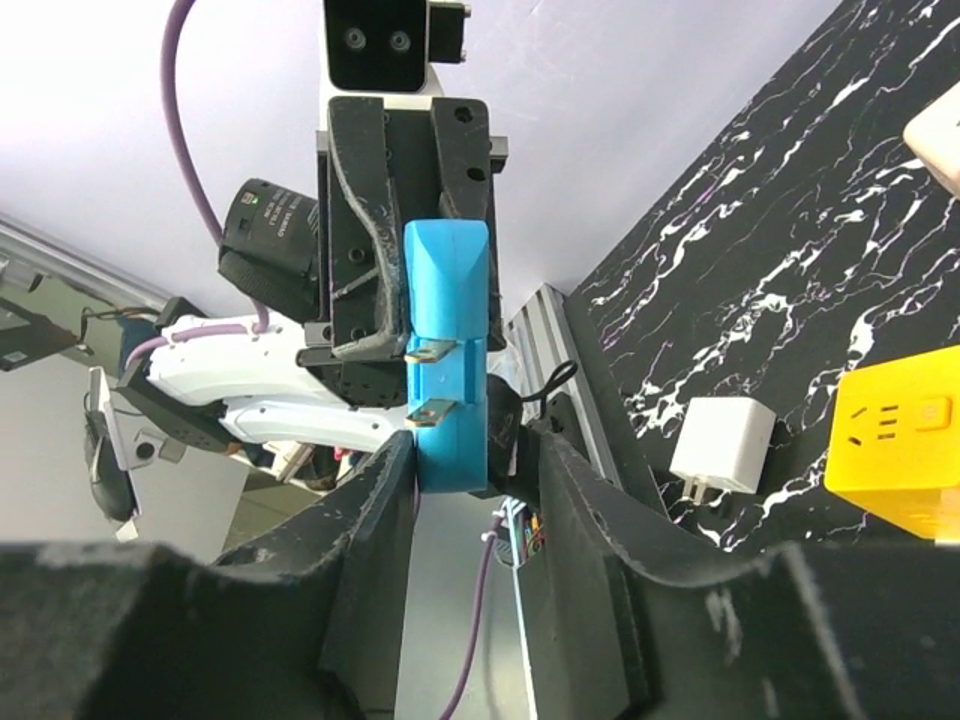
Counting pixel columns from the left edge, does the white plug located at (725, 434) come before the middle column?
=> no
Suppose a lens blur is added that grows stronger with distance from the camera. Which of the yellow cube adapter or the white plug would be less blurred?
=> the yellow cube adapter
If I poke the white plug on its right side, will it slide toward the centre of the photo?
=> yes
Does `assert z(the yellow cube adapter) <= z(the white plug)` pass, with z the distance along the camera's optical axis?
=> yes
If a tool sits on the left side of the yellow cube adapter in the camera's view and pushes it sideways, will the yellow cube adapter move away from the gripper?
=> yes
